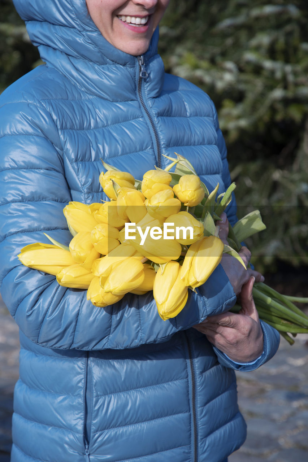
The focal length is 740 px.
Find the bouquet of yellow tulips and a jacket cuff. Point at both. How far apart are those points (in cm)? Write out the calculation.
Bouquet of yellow tulips: at (154, 243), depth ≈ 84.8 cm
Jacket cuff: at (261, 359), depth ≈ 105.7 cm
Difference across the image ≈ 23.0 cm
Depth difference = 105.7 - 84.8 = 20.9 cm
Distance = √(difference across the image² + depth difference²) = √(23.0² + 20.9²) = 31.1 cm
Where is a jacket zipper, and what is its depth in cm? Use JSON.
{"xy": [146, 108], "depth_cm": 109.2}
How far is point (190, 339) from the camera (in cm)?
104.6
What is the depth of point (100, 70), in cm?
106.0
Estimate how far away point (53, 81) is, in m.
1.035
